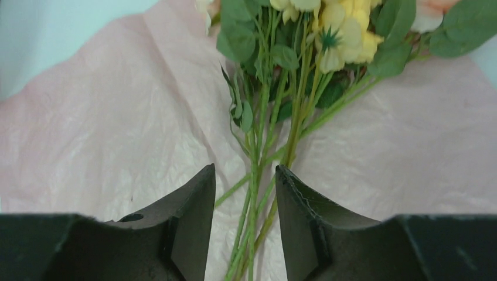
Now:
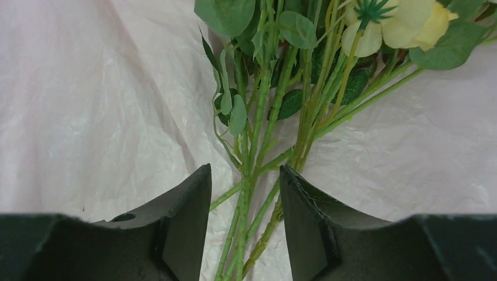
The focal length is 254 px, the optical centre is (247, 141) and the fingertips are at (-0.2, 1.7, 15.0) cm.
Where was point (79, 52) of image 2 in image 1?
[135, 84]
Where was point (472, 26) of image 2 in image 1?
[405, 46]
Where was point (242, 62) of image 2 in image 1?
[249, 81]
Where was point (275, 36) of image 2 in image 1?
[270, 61]
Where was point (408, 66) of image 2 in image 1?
[368, 77]
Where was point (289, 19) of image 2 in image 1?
[279, 50]
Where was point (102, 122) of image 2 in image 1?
[149, 132]
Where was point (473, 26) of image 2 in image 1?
[406, 47]
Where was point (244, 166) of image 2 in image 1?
[252, 154]
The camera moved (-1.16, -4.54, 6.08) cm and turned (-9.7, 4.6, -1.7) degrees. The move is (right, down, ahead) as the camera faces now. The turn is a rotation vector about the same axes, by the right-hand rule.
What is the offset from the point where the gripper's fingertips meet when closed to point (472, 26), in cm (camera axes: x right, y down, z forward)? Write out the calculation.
Same point in image 1: (405, 46)
Lens distortion: small
Without the rotation = (405, 46) rotated by (9.7, -4.6, 1.7) degrees = (392, 4)
Parallax in x = 392 - 472 = -80 px
Pixels from centre = 392 - 247 = 145 px
Depth = (focal length * move right - pixels from centre * move ahead) / parallax = (254 * (-1.16) - 145 * 6.08) / (-80) = (-294.64 - 881.6) / (-80) = -1176.24 / (-80) = 14.7 cm
Right of the camera ≈ 13.2 cm
Down from the camera ≈ -6.8 cm
Offset = (right, down, depth) - fingertips = (13.2, -6.8, 14.7) - (-0.2, 1.7, 15.0) = (13.4, -8.5, -0.3) cm
Would the fingertips close on that exact spot? no
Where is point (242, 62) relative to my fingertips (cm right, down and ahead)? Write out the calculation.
Same point in image 1: (249, 81)
Lens distortion: small
Without the rotation = (249, 81) rotated by (9.7, -4.6, 1.7) degrees = (231, 33)
Parallax in y = 33 - 62 = -29 px
Pixels from centre = 33 - 141 = -108 px
Depth = (focal length * move down - pixels from centre * move ahead) / parallax = (254 * (-4.54) - (-108) * 6.08) / (-29) = (-1153.16 - (-656.64)) / (-29) = -496.52 / (-29) = 17.1 cm
Right of the camera = (x - centre x) * depth / focal length = (242 - 247) * 17.1 / 254 = -0.3 cm
Down from the camera = (y - centre y) * depth / focal length = (62 - 141) * 17.1 / 254 = -5.3 cm
Offset = (right, down, depth) - fingertips = (-0.3, -5.3, 17.1) - (-0.2, 1.7, 15.0) = (-0.1, -7.0, 2.1) cm
Would the fingertips close on that exact spot? no
